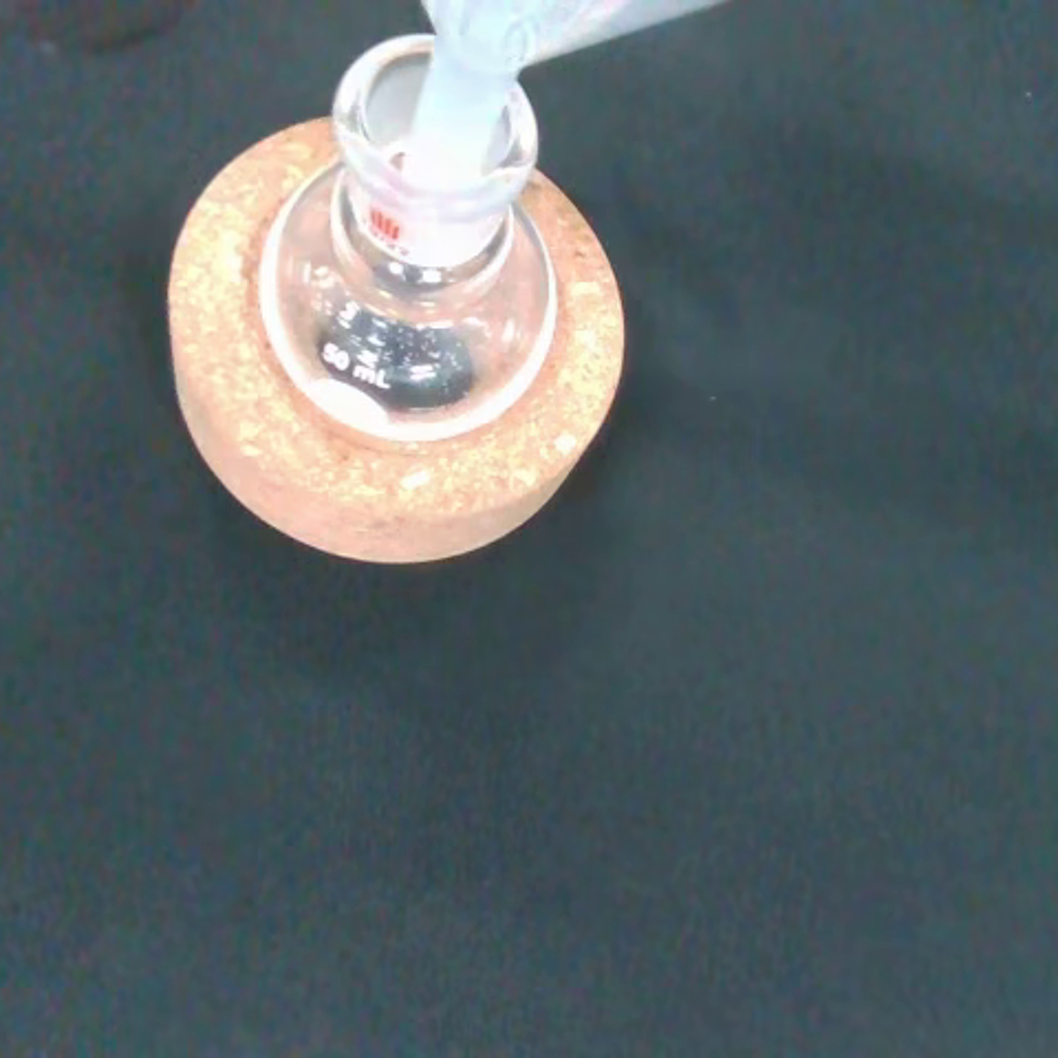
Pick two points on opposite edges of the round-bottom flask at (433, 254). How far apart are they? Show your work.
Physical size ≈ 4.7 cm
Edges: (299, 189), (555, 313)
Size in the image = √((555 - 299)² + (313 - 189)²) = 284 px
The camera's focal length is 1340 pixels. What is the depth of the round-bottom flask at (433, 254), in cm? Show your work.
Distance from the camera = focal length · physical size / size in the image = 1340 · 4.7 / 284 = 22.2 cm
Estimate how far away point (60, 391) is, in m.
0.24
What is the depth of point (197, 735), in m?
0.23
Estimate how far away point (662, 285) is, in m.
0.29
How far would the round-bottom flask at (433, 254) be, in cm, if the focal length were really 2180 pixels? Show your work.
Distance from the camera = focal length · physical size / size in the image = 2180 · 4.7 / 284 = 36.1 cm
